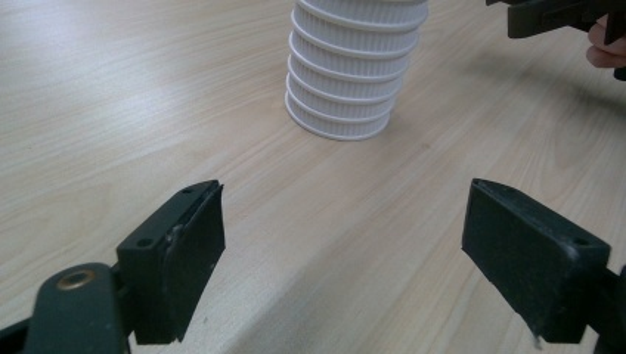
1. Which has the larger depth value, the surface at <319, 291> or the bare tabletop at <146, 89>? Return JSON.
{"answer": "bare tabletop at <146, 89>"}
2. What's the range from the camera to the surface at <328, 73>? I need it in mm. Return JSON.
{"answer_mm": 183}
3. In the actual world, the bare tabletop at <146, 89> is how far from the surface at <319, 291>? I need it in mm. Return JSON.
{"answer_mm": 187}
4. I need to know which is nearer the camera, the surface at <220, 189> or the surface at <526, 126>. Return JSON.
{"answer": "surface at <220, 189>"}
